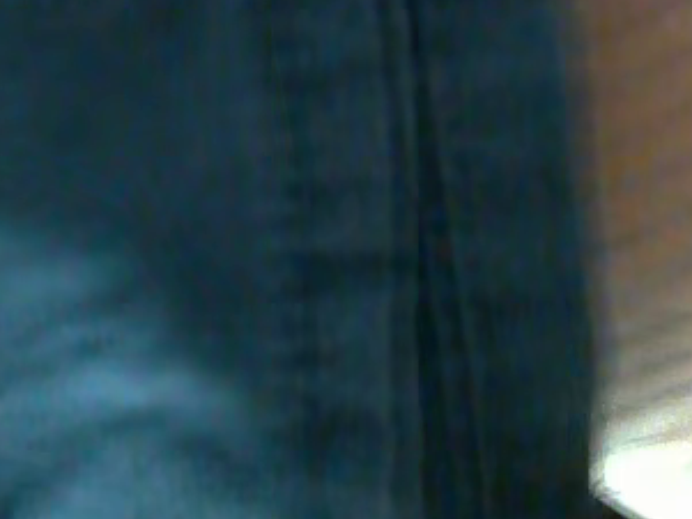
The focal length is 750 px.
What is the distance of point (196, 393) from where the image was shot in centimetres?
8.3

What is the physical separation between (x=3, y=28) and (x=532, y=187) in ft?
0.170

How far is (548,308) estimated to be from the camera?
79 millimetres

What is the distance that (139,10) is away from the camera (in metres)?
0.066

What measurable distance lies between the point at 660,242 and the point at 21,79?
0.065 m

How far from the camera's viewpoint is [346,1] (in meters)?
0.066

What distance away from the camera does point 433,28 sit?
2.64 inches

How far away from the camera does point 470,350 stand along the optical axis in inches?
3.14

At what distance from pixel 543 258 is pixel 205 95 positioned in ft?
0.121

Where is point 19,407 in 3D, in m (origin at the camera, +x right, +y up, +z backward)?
(-0.039, -0.018, -0.085)

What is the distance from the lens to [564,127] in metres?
0.071

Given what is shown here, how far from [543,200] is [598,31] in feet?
0.052

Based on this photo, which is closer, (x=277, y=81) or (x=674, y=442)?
(x=277, y=81)

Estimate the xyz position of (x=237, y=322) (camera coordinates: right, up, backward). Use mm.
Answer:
(-12, -7, -79)

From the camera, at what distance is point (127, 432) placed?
0.280 feet

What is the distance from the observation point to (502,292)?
3.06 inches

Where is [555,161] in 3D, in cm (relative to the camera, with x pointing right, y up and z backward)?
(1.9, 0.9, -7.2)

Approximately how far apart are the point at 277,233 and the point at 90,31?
0.085 feet

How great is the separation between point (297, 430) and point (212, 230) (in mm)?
25
